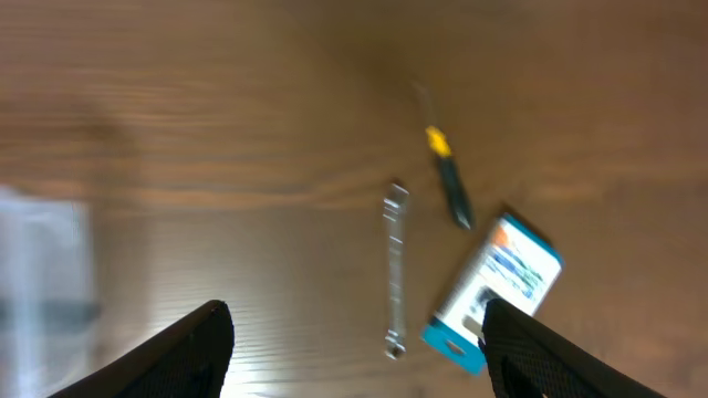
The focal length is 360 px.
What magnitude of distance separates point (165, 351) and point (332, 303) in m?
0.286

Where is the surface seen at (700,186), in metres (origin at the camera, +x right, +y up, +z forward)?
(0.410, 0.013, 0.417)

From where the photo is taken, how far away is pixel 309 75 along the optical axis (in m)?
0.341

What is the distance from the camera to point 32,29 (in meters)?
0.301

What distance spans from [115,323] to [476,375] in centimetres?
34.5

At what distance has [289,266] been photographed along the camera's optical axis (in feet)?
1.099

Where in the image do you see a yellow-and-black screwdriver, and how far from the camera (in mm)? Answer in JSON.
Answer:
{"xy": [448, 181], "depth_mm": 351}

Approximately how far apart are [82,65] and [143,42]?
0.054m

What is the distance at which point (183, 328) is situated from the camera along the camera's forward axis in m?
0.074

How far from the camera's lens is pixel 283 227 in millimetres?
335

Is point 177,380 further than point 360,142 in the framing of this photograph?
No

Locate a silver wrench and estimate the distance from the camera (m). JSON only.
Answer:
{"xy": [394, 265], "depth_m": 0.352}

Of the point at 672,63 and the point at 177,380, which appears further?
the point at 672,63

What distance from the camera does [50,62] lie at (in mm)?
303

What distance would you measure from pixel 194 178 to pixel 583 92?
0.415m

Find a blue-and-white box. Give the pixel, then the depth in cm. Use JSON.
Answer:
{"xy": [498, 289], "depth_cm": 34.6}

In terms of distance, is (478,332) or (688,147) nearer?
(478,332)

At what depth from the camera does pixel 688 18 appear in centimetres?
41.6

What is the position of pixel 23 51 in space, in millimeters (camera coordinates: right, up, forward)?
(-275, 123, 300)

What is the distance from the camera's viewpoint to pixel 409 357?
0.354 metres
